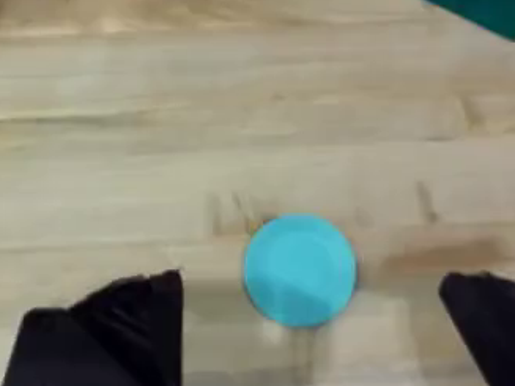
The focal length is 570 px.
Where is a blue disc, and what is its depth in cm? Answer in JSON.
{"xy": [301, 256], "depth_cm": 59.3}
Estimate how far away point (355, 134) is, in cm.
61.6
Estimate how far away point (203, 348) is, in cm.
58.5
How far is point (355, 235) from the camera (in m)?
0.602
